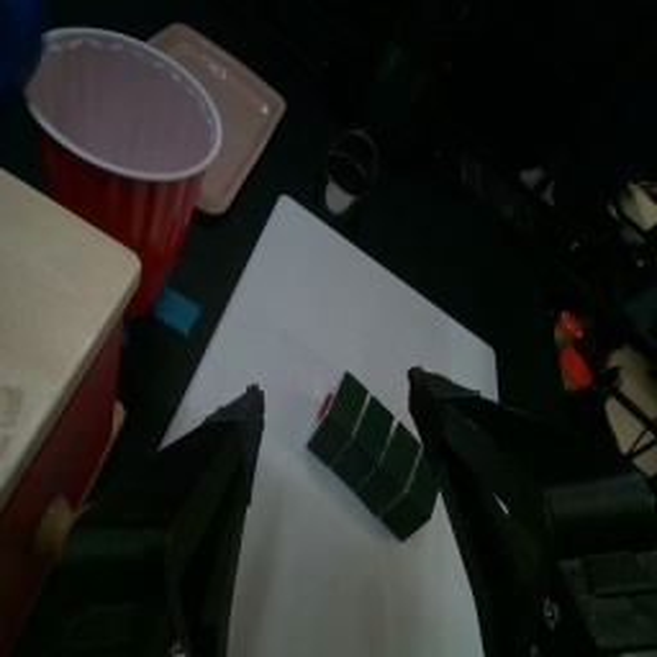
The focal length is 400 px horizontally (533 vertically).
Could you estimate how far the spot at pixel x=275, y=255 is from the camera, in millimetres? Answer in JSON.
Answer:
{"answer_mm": 359}
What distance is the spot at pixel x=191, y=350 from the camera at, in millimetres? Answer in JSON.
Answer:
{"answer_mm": 282}
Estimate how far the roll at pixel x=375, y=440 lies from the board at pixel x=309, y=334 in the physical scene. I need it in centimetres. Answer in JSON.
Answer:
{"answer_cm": 9.8}
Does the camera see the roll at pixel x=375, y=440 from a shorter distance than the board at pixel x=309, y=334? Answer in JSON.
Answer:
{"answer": true}
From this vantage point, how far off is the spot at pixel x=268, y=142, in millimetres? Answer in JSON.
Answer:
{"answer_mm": 427}
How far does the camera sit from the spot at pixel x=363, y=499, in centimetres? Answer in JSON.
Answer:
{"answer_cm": 28.4}
